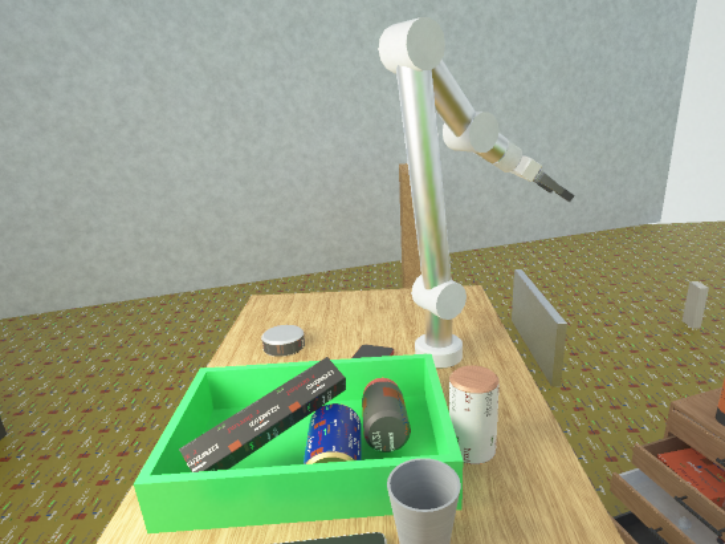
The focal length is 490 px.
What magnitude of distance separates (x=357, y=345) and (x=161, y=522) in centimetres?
50.4

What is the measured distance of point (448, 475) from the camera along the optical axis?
538 mm

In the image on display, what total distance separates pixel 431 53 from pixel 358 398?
1.802ft

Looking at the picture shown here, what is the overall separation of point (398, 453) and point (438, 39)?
1.962ft

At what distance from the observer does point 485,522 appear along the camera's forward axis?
1.871 ft

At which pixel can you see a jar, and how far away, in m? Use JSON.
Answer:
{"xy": [385, 415], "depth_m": 0.661}

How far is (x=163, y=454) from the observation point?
0.623 metres

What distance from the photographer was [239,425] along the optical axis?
0.638 metres

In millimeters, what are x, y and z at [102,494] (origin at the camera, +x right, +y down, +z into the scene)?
(-1015, 872, 1956)

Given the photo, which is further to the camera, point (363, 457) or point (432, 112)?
point (432, 112)

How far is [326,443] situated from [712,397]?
149.3cm

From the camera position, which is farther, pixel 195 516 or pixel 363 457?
pixel 363 457

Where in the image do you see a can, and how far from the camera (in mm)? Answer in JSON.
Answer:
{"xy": [282, 340], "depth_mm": 980}

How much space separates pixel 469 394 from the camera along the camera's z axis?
623 mm

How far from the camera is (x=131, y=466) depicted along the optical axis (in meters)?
2.098

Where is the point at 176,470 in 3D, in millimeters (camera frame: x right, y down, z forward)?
(-246, 264, 660)

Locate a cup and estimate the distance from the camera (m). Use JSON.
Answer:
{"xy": [424, 492], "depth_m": 0.561}

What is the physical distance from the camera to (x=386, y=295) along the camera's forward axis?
4.147 feet

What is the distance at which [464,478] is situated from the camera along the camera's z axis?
2.098 ft

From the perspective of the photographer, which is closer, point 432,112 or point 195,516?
point 195,516
